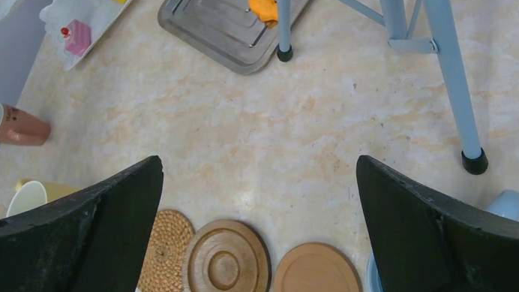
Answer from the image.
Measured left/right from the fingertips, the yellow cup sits 29.3 cm left.
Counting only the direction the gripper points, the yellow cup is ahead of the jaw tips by 11.2 cm.
